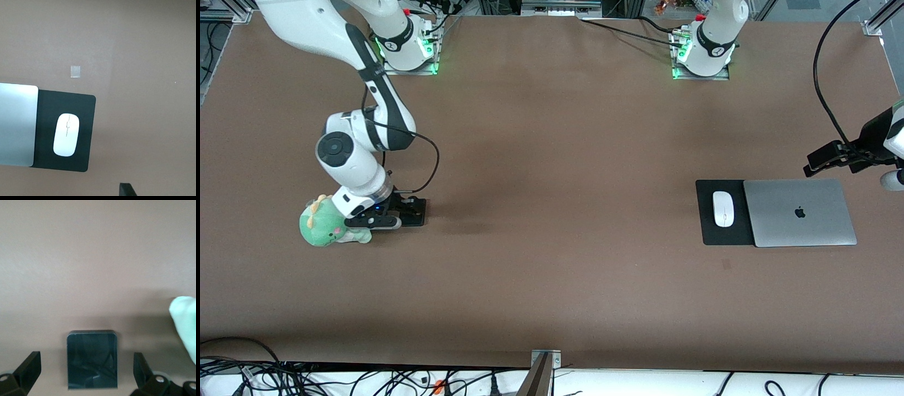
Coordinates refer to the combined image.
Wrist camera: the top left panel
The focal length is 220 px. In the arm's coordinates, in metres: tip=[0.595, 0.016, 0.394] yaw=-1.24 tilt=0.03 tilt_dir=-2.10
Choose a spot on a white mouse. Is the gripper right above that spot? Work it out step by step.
White mouse: pixel (66, 135)
Where the gripper would land: (62, 113)
Gap right in the image ≈ 0.009 m
Gap up in the image ≈ -0.057 m
Image right, in the arm's axes = (cos(yaw), sin(yaw)) = (cos(-1.24), sin(-1.24)) = (0.325, -0.946)
Image up, in the arm's axes = (-sin(yaw), cos(yaw)) = (0.946, 0.325)
Move = gap right × image right + gap up × image up = 0.009 × (0.325, -0.946) + (-0.057) × (0.946, 0.325) = (-0.051, -0.027) m
Target = tip + move = (0.595, 0.016) + (-0.051, -0.027) = (0.544, -0.011) m
Distance to move = √((-0.051)² + (-0.027)²) = 0.058 m
Lined up (within 0.02 m)? 0.058 ≥ 0.02, so no
